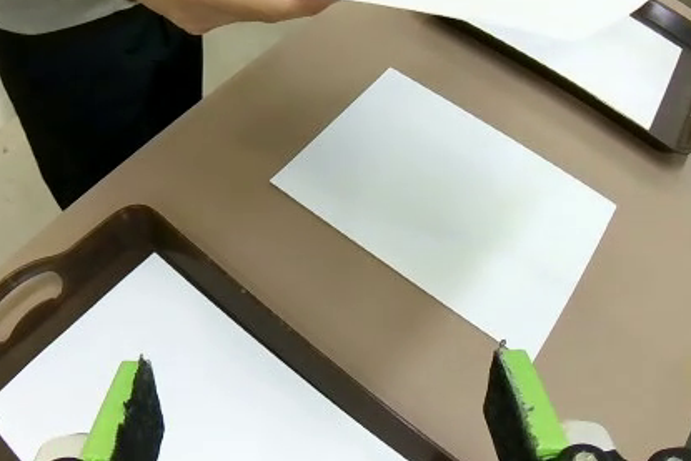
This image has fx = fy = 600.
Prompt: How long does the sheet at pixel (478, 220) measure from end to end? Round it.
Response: I'd say 29cm.

